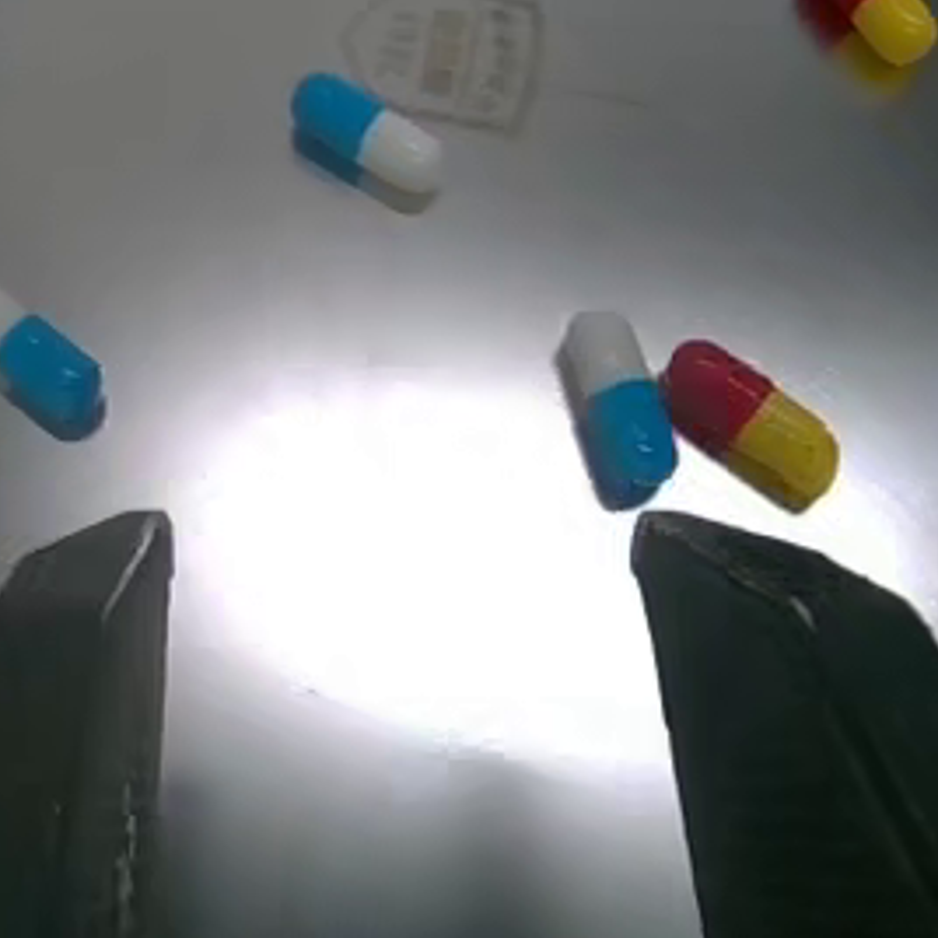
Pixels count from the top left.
- If this photo were rotated 180 degrees, would the glossy capsule located at (x=736, y=414) end up right of centre?
= no
- If every pixel's y were replaced by height minus y, which side would the glossy capsule located at (x=736, y=414) land on, left or right?
= right
- If the picture were rotated 90 degrees to the right, would the small blue-and-white capsule located at (x=369, y=141) sit below or above the blue-white capsule located at (x=19, y=351)?
= below
- Sweeping a sheet leftward across the whole view, which ends up covered first: the small blue-and-white capsule located at (x=369, y=141) or the blue-white capsule located at (x=19, y=351)?
= the small blue-and-white capsule
